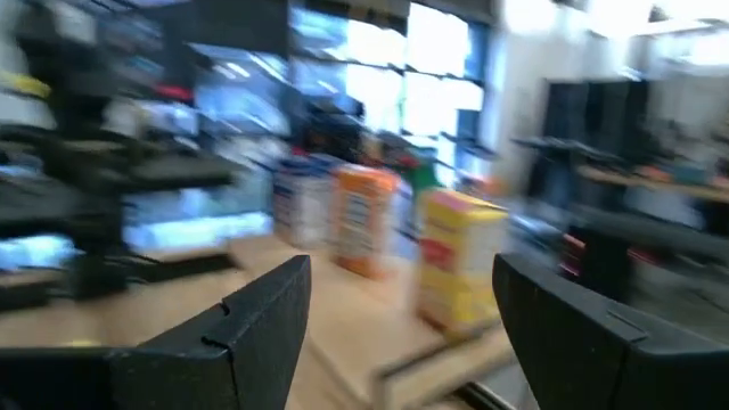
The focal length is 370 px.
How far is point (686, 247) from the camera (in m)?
2.17
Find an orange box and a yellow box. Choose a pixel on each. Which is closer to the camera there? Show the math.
Orange box: pixel (366, 191), depth ≈ 43.6 cm
Yellow box: pixel (464, 227), depth ≈ 30.2 cm
Compare the depths: 30.2 < 43.6
Answer: yellow box
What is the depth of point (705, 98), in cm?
285.2
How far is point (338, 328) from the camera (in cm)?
34.6
